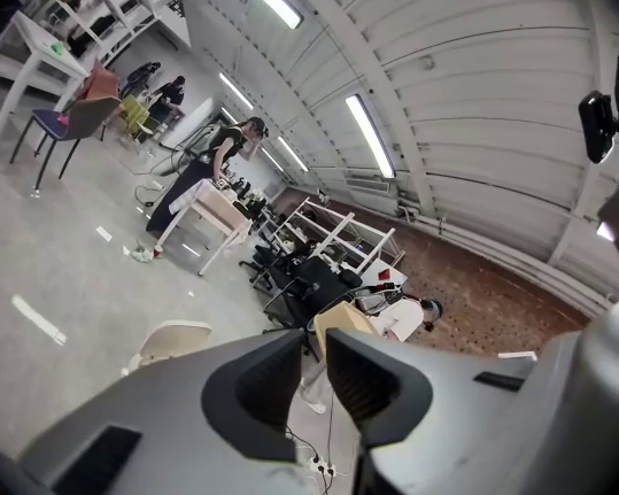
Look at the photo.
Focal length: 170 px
What is the depth value of the spot at pixel (335,146)? Answer: around 3.23 metres
Let me check the distance from the spot at pixel (335,146) to the spot at pixel (325,146). Answer: around 0.22 metres
Which is closest to the camera between the spot at pixel (196,195) and the spot at pixel (299,296)? Answer: the spot at pixel (196,195)
